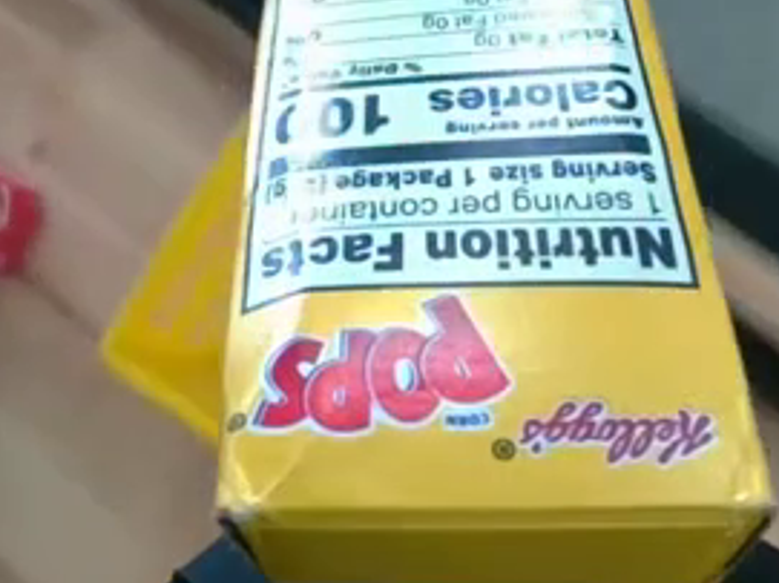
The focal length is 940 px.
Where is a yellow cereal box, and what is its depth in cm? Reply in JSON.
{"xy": [495, 498], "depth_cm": 6.1}
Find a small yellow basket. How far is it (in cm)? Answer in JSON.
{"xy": [162, 343], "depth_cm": 31.6}
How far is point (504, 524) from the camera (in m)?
0.061
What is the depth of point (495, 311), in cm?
6.8
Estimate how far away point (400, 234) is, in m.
0.072
